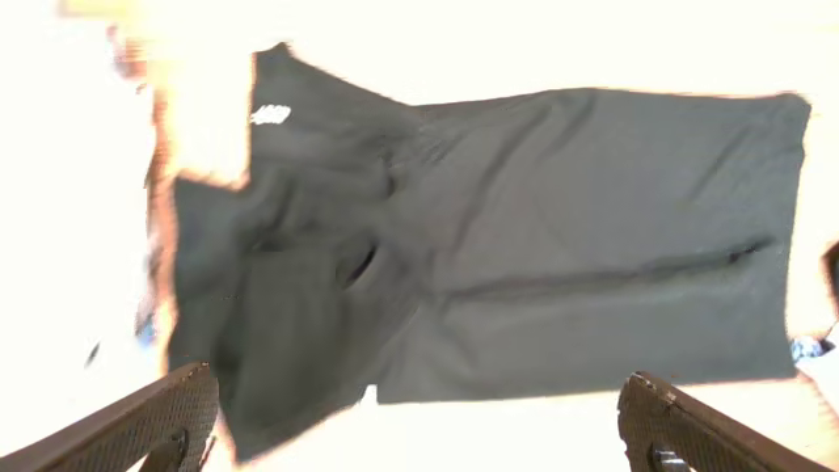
The approach-axis offset between the TCP and the black fabric near [517, 247] is 29.2 centimeters.
The horizontal offset in the image from the tool tip to the black fabric near [517, 247] is 9.1 centimeters right.
